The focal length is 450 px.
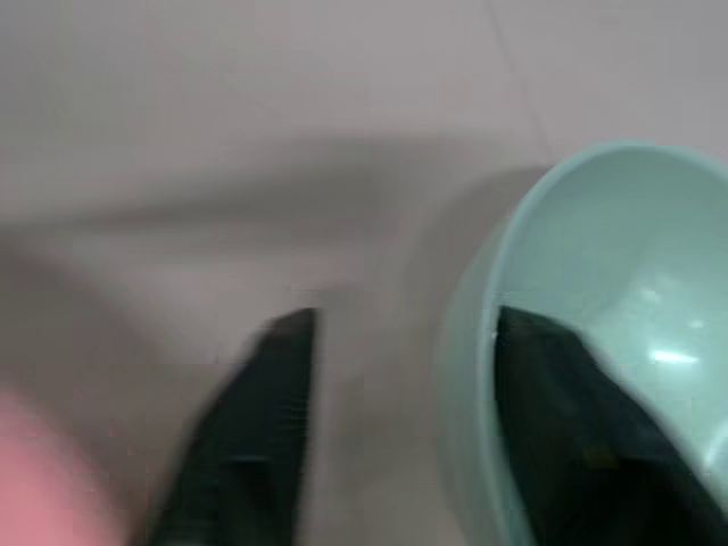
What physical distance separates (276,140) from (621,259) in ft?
0.360

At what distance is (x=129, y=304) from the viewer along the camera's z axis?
0.357 feet

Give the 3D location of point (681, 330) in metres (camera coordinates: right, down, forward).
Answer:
(0.102, 0.018, 0.140)

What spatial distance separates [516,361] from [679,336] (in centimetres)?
10.0

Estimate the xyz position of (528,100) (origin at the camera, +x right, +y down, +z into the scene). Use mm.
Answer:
(68, -68, 177)

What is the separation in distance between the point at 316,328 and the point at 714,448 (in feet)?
0.455

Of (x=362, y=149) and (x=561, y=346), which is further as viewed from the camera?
(x=362, y=149)

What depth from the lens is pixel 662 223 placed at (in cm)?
12.7

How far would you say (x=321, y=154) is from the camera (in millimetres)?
140

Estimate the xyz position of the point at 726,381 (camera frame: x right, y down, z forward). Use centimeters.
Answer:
(11.6, 3.4, 14.0)

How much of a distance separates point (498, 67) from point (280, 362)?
15.5 cm

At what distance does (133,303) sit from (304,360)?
5.7cm

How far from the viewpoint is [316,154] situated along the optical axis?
140 mm

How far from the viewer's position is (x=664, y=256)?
0.133 m

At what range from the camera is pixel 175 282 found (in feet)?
0.375

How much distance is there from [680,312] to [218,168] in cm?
14.7

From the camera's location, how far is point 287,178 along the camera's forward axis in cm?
13.4

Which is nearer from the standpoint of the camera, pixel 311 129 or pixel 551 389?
pixel 551 389

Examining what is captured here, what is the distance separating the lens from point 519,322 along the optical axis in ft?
0.261

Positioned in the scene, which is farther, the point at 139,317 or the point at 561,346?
the point at 139,317

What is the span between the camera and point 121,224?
11.4 cm
